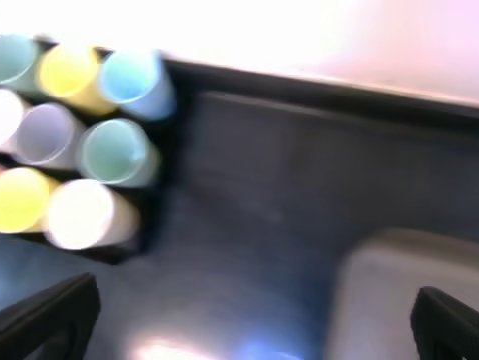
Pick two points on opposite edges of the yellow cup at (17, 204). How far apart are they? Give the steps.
Physical span ≈ 6.9 cm
Edge pixels: (9, 232), (29, 168)
Apparent span = √((29 - 9)² + (232 - 168)²) = 67 px
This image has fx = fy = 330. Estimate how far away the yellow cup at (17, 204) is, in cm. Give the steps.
Depth = focal length · physical span / apparent span = 330 · 6.9 / 67 = 34.0 cm
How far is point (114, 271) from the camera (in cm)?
42.5
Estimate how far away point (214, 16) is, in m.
0.354
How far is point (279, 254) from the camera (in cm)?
40.1
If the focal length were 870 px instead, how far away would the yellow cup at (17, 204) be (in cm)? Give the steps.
Depth = focal length · physical span / apparent span = 870 · 6.9 / 67 = 89.6 cm
